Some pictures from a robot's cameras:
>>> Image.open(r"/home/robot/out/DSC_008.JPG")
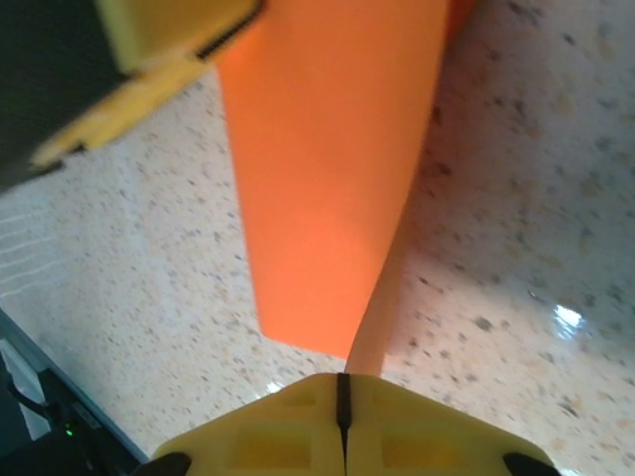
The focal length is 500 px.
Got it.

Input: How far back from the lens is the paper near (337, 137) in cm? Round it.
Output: 11 centimetres
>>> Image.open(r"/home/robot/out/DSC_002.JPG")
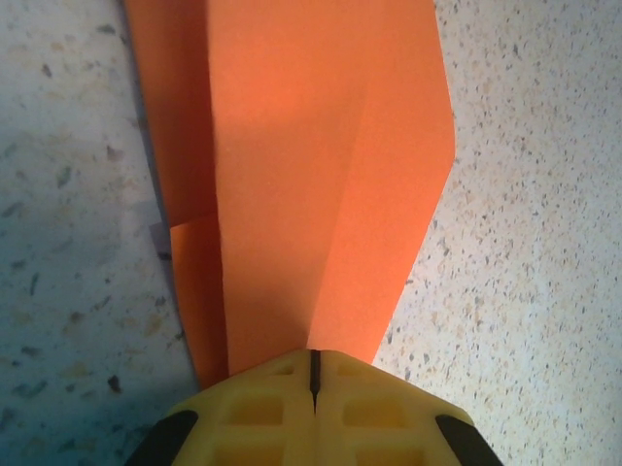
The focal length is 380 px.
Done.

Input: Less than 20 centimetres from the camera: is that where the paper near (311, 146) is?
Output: Yes
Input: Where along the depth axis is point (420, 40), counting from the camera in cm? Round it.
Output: 11 centimetres
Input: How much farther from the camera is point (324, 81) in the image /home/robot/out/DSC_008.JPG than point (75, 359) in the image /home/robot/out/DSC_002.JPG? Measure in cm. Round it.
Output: 5 centimetres
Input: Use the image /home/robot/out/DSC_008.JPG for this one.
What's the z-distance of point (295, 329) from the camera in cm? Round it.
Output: 16 centimetres
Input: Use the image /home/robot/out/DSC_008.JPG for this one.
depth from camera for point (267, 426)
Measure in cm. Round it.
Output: 7 centimetres
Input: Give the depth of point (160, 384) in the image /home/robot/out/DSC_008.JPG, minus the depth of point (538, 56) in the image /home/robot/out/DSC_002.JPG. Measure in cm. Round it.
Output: 12 centimetres
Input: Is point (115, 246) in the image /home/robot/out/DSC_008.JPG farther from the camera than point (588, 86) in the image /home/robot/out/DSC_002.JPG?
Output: Yes
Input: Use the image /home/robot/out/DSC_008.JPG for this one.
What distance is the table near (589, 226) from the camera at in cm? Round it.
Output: 9 centimetres
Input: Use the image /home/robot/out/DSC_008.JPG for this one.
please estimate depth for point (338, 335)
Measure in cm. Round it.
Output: 14 centimetres
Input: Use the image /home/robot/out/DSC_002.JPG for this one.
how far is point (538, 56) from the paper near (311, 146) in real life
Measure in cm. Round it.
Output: 13 centimetres
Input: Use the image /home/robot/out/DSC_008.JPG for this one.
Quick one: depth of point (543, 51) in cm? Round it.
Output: 8 centimetres
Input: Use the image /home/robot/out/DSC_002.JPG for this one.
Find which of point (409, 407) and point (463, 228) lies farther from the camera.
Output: Point (463, 228)
